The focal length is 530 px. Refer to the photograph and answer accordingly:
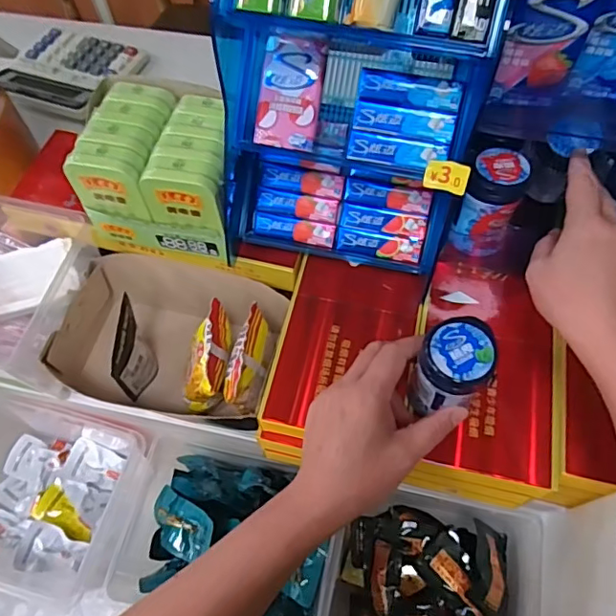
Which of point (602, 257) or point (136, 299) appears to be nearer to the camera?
point (602, 257)

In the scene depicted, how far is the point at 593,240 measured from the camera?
353 millimetres

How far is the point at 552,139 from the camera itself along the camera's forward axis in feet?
1.388

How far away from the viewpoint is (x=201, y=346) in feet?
1.524

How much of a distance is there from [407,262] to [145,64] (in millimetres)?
529

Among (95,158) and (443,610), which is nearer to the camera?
(95,158)

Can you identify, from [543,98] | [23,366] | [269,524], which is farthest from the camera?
[23,366]

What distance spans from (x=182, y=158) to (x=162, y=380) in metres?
0.233

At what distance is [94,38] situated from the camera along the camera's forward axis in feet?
2.491

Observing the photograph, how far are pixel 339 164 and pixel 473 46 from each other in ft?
0.513

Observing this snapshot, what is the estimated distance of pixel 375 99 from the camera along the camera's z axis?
1.221ft

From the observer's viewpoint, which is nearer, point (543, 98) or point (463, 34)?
point (463, 34)

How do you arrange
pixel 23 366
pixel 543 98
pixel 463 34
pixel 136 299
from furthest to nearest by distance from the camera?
pixel 136 299
pixel 23 366
pixel 543 98
pixel 463 34

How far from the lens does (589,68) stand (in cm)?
37.1

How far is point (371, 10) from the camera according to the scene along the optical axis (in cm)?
30.0

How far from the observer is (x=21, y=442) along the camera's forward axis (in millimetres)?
611

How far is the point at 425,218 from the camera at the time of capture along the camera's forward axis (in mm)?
439

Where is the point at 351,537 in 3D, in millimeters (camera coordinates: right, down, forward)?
(45, 239, 555)

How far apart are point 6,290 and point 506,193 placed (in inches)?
17.91

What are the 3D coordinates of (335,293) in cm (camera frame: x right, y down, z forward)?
(2.3, -1.3, 45.5)

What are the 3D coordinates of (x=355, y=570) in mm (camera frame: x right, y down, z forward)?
(48, 266, 538)

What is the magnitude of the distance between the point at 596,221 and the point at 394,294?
6.35 inches

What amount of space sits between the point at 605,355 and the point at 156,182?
0.330 m
